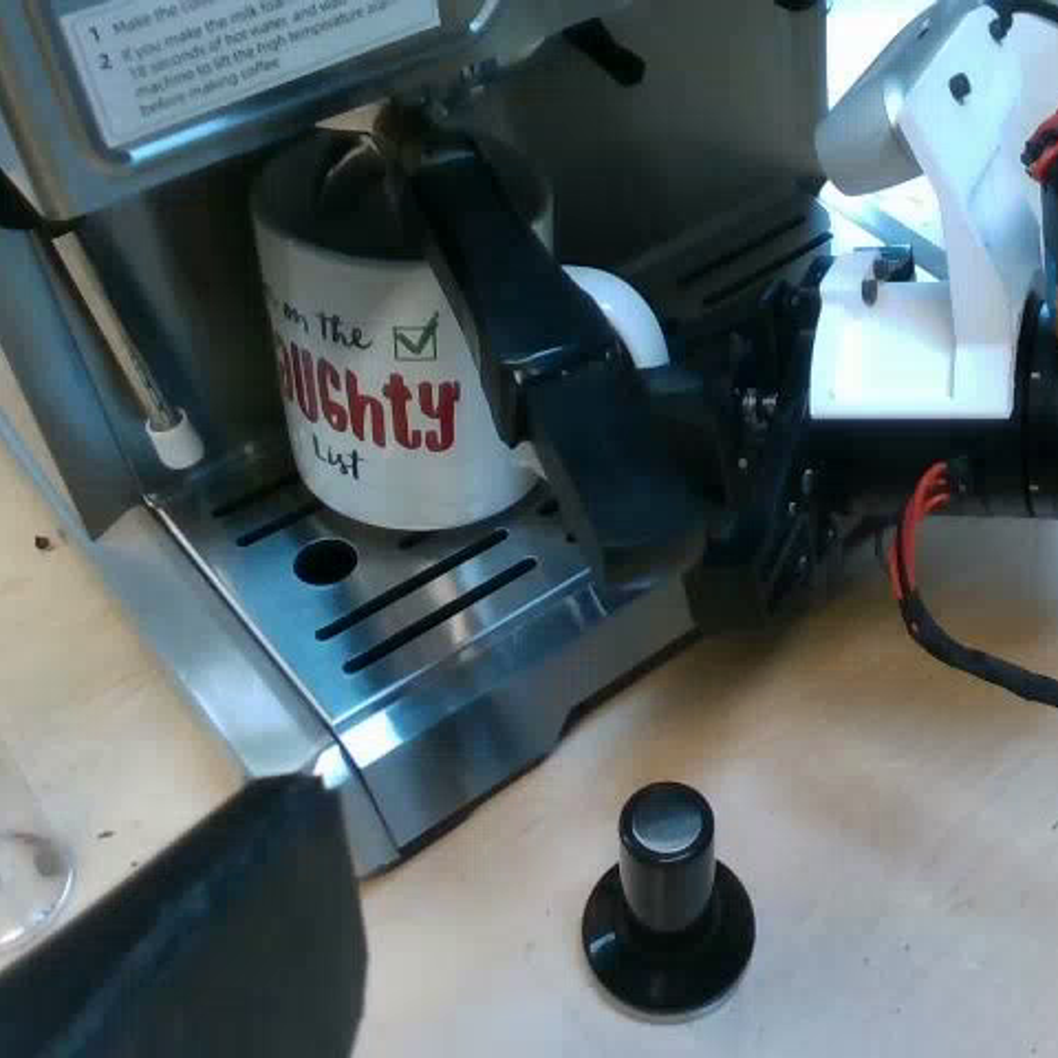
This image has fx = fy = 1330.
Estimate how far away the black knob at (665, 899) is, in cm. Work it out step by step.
Physical size ≈ 4.7 cm
Edges: (604, 876), (754, 934)
Apparent size = √((754 - 604)² + (934 - 876)²) = 161 px
Depth = focal length · physical size / apparent size = 1330 · 4.7 / 161 = 38.8 cm
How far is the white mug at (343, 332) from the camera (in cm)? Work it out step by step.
Physical size ≈ 10.6 cm
Edges: (260, 179), (449, 526)
Apparent size = √((449 - 260)² + (526 - 179)²) = 395 px
Depth = focal length · physical size / apparent size = 1330 · 10.6 / 395 = 35.7 cm
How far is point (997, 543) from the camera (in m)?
0.49
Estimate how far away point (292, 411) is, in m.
0.38
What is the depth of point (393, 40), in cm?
25.8
